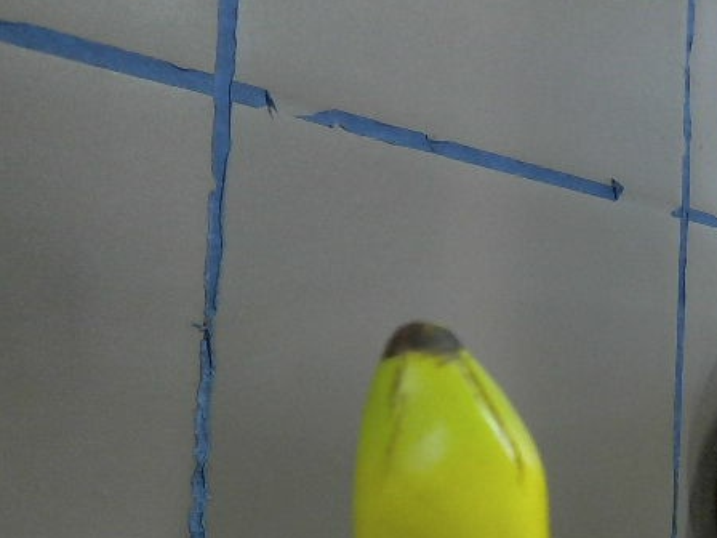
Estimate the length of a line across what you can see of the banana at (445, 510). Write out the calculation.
Real size ~ 3.5 cm
Edges: (354, 510), (548, 510)
Size in the image = 548 - 354 = 194 px
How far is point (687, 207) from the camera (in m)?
0.587
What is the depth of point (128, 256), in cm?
31.4
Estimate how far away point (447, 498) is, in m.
0.120
